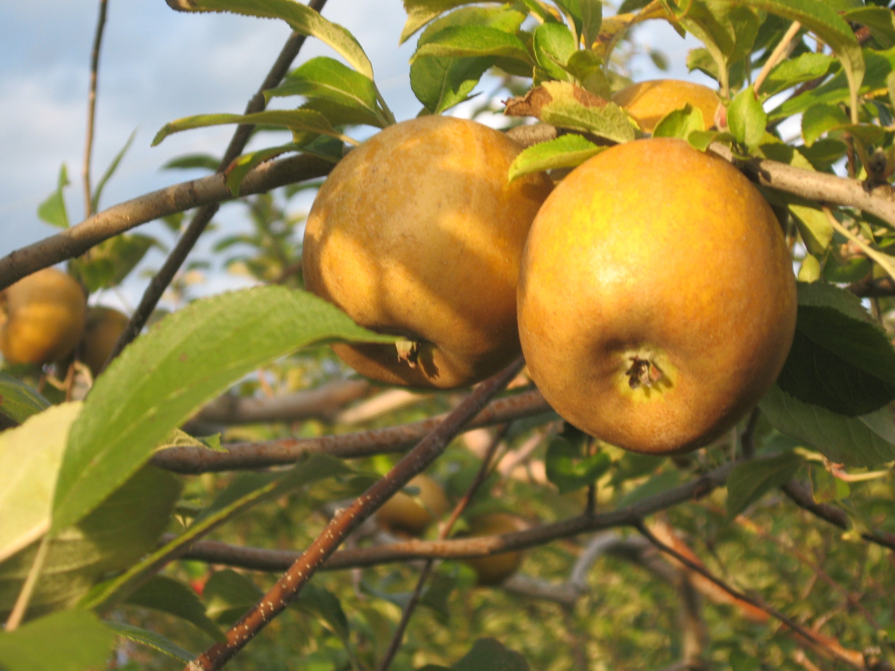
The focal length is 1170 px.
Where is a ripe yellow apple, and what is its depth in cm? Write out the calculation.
Location: (655, 296)
Opposite edges: (652, 452), (661, 138)
Apparent size = √((661 − 652)² + (452 − 138)²) = 314 px
Real size ≈ 7.3 cm
Distance = focal length × real size / apparent size = 1170 × 7.3 / 314 = 27.2 cm
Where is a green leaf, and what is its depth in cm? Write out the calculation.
Location: (182, 380)
Opposite edges: (56, 490), (310, 294)
Apparent size = √((310 − 56)² + (490 − 294)²) = 321 px
Real size ≈ 5.7 cm
Distance = focal length × real size / apparent size = 1170 × 5.7 / 321 = 20.8 cm
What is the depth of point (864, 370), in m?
0.31
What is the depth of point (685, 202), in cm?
26.7
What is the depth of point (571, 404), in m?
0.29
